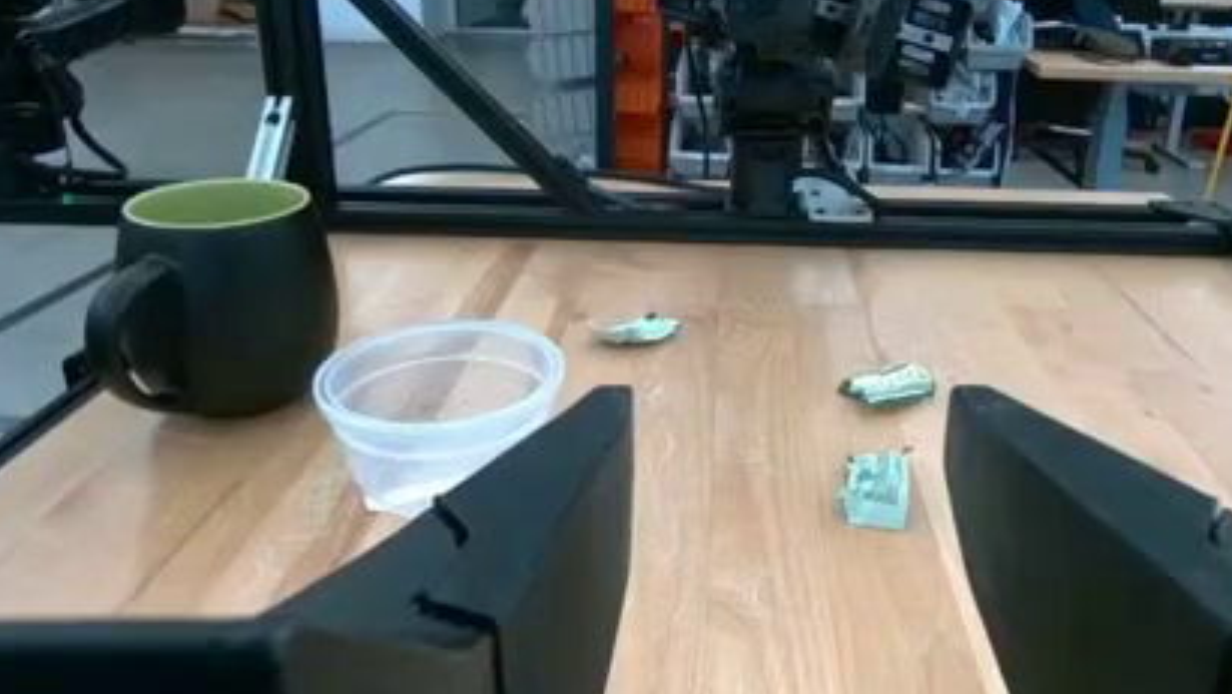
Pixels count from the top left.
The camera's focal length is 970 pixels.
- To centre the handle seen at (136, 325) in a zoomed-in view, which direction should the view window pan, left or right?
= left
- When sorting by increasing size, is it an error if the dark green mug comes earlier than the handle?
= yes
